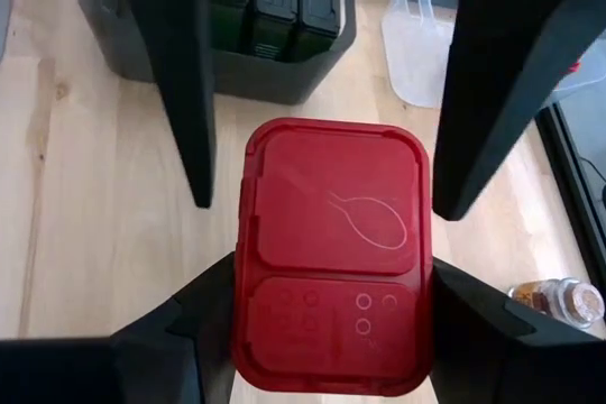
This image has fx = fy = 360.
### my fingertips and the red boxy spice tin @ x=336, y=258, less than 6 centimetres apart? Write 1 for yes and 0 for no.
1

